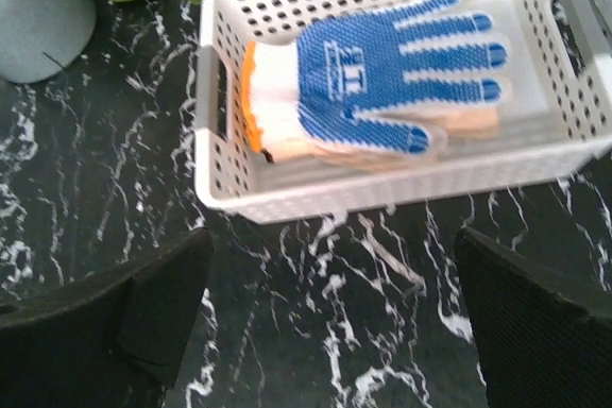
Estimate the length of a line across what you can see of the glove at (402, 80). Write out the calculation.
True size ≈ 22.0 cm
Edges: (246, 120), (507, 54)
Size in pixels = √((507 - 246)² + (120 - 54)²) = 269 px
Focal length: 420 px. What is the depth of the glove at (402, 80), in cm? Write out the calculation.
Depth = focal length × true size / size in pixels = 420 × 22.0 / 269 = 34.3 cm
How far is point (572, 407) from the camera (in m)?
0.076
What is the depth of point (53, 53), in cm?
46.2
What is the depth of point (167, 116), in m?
0.431
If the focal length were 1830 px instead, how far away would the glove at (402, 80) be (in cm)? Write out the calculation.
Depth = focal length × true size / size in pixels = 1830 × 22.0 / 269 = 149.7 cm
